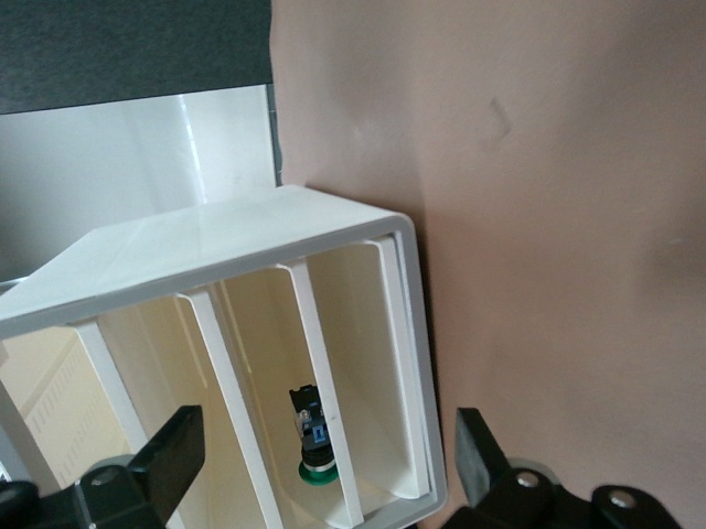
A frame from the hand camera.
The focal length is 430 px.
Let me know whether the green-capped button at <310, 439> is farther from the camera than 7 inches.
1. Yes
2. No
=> 1.
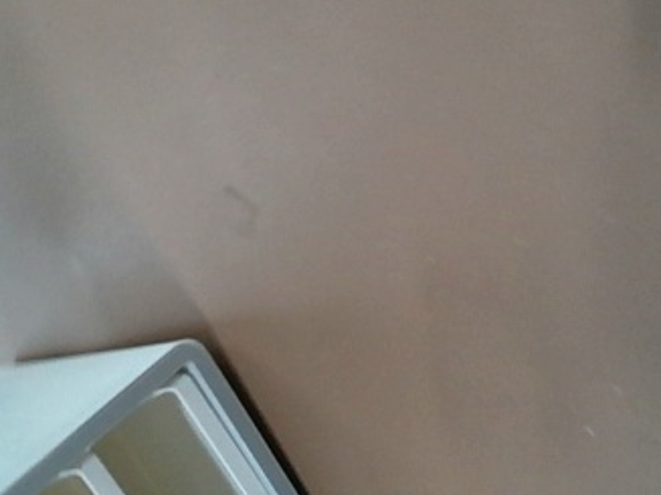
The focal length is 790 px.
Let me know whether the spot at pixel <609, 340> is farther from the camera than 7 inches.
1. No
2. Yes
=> 2.
